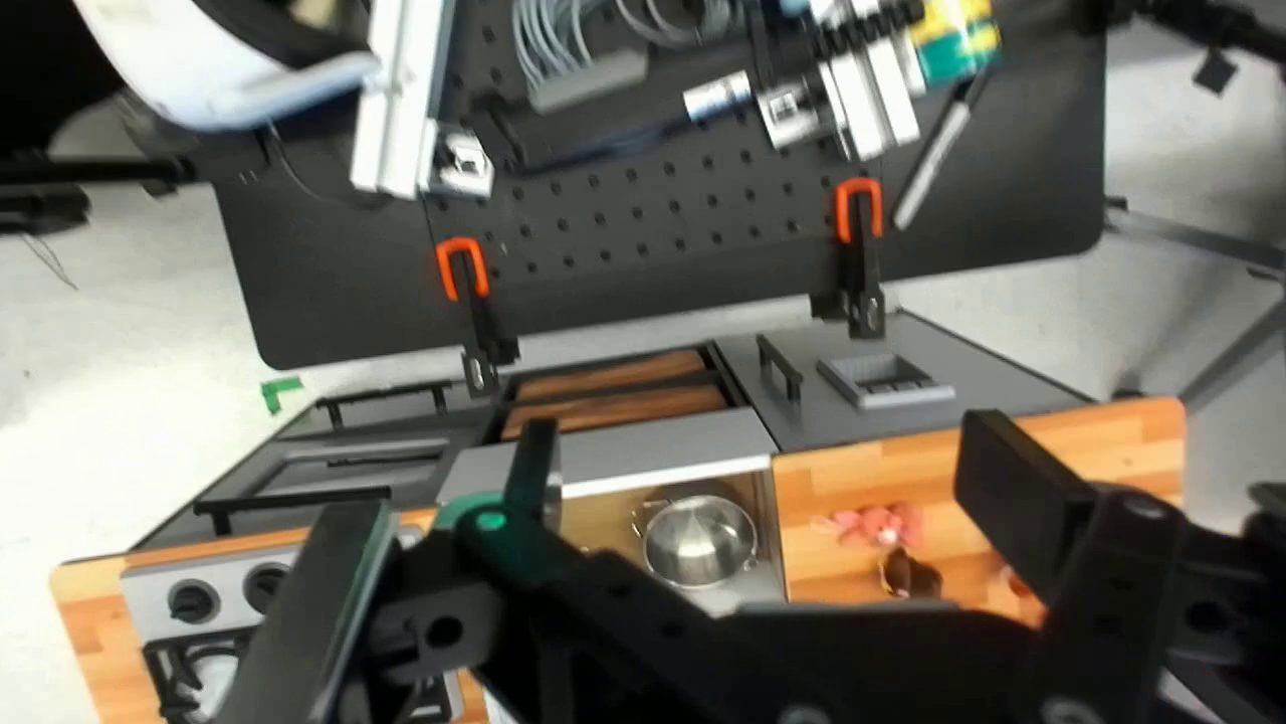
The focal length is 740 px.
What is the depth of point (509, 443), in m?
0.930
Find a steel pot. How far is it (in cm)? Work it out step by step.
Pixel: (698, 534)
Endpoints: (644, 548), (756, 534)
Apparent size = √((756 - 644)² + (548 - 534)²) = 113 px
Real size ≈ 12.2 cm
Distance from the camera = focal length · real size / apparent size = 740 · 12.2 / 113 = 79.9 cm
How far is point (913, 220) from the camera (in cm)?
51.2
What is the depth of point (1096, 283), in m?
1.325
